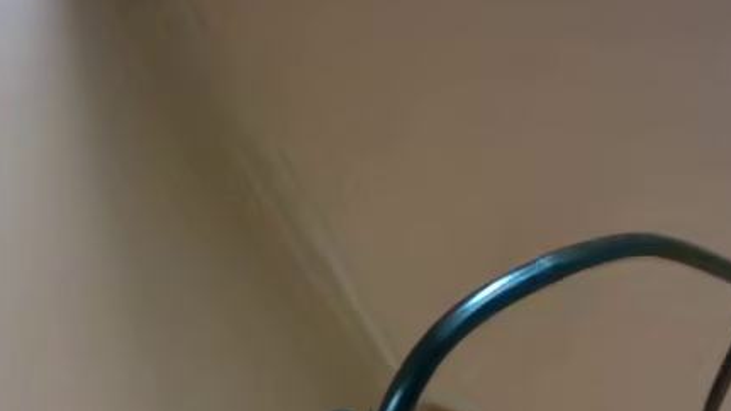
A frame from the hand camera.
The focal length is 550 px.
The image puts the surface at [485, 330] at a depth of 0.588 m.
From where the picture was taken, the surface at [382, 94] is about 0.470 m away.
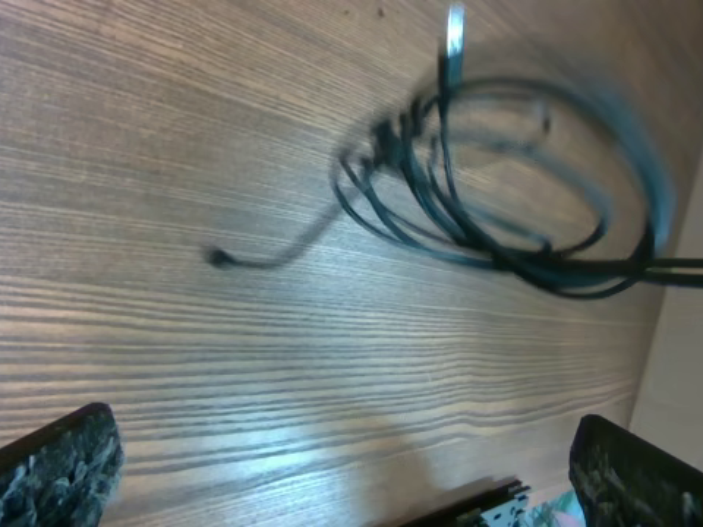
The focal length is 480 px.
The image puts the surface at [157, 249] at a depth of 0.276 m.
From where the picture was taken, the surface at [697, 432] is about 0.813 m away.
